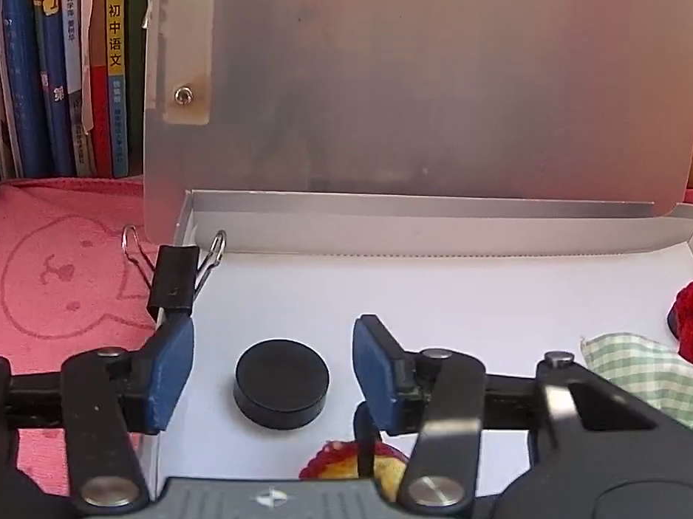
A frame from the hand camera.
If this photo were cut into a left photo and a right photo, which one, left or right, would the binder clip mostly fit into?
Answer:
left
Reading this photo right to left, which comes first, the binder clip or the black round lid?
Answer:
the black round lid
